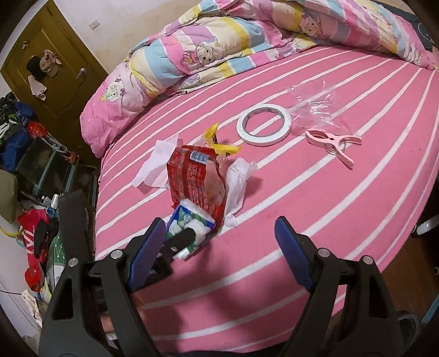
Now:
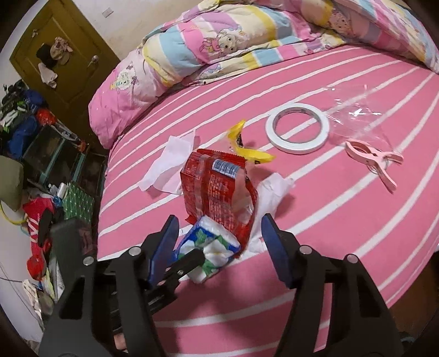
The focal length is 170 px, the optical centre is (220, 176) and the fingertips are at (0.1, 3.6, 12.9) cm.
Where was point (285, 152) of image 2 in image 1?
[253, 145]
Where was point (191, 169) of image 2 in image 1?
[174, 160]
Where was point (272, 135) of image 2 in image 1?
[242, 133]
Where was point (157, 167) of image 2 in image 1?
[146, 167]
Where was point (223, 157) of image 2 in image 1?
[199, 150]
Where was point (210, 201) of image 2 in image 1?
[189, 185]
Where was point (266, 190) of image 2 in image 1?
[233, 172]
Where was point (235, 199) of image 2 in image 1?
[210, 184]
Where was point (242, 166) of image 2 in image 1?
[214, 156]
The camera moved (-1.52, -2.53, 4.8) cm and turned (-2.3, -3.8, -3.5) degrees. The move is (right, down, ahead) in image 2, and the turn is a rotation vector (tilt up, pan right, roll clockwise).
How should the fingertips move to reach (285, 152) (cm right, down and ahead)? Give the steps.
In image 1: (253, 145)
Lens distortion: too large to triangulate
Estimated depth ≈ 22.9 cm
Right of the camera ≈ 9.4 cm
Down from the camera ≈ -3.5 cm
Offset = (right, down, depth) − fingertips = (9.4, -3.5, 22.9) − (0.1, 3.6, 12.9) = (9.3, -7.1, 10.0) cm
Would the fingertips close on that exact spot? no
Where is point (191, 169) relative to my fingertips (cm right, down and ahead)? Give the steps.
In image 1: (174, 160)
Lens distortion: small
With the camera's turn undone = (174, 160) rotated by (2.3, 3.8, 3.5) degrees = (187, 151)
Disparity in y = 151 − 169 = -18 px
Pixels from centre = 151 − 176 = -25 px
Depth = (focal length × move down − pixels from centre × move ahead) / disparity = (170 × (-2.53) − (-25) × 4.8) / (-18) = (-430.1 − (-120)) / (-18) = -310.1 / (-18) = 17.2 cm
Right of the camera = (x − centre x) × depth / focal length = (191 − 220) × 17.2 / 170 = -2.9 cm
Down from the camera = (y − centre y) × depth / focal length = (169 − 176) × 17.2 / 170 = -0.7 cm
Offset = (right, down, depth) − fingertips = (-2.9, -0.7, 17.2) − (0.1, 3.6, 12.9) = (-3.0, -4.3, 4.3) cm
Would the fingertips close on that exact spot? no
